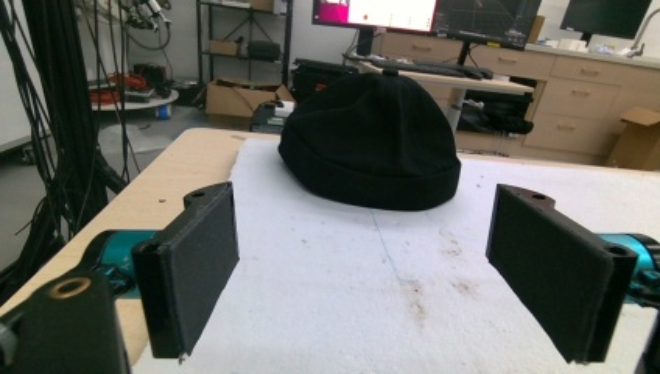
- camera depth of the spot at pixel (340, 228): 27.0 centimeters
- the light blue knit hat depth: not in frame
- camera depth of the spot at pixel (554, 145): 280.7 centimeters
